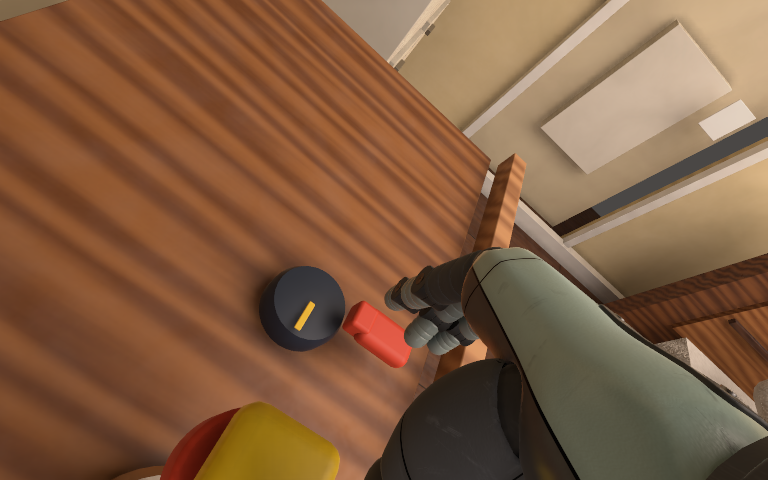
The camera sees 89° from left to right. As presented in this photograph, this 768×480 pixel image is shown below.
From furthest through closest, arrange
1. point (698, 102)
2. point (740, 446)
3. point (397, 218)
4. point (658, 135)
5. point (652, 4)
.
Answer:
1. point (658, 135)
2. point (698, 102)
3. point (652, 4)
4. point (397, 218)
5. point (740, 446)

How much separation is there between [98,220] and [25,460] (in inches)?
6.54

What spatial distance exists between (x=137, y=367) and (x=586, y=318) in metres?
0.305

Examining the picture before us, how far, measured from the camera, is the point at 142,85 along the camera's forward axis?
38.1 cm

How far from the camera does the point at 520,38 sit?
1.830m

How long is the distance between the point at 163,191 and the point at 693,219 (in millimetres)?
2578

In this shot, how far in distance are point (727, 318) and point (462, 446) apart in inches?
91.06

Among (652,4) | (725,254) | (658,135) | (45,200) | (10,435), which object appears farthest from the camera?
(725,254)

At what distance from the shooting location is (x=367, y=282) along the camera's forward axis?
0.431m

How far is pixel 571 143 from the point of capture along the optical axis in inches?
85.03

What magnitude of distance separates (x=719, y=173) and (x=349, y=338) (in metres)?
2.228

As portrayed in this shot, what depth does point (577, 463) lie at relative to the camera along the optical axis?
67 mm

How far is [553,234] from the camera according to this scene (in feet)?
8.008

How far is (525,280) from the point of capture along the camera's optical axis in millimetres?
112

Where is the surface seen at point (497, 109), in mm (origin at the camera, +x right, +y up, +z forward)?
(587, 675, 2030)

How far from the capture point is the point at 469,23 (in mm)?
1864

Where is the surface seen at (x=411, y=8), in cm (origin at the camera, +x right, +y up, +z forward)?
(5.8, 48.8, 82.8)

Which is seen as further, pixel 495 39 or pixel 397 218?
pixel 495 39

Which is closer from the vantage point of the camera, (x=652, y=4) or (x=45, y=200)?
(x=45, y=200)

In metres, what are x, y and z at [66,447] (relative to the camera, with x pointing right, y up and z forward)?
(-0.200, -0.130, 0.247)

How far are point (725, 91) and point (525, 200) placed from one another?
43.51 inches

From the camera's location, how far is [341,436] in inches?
13.56

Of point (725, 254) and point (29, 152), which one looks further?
point (725, 254)
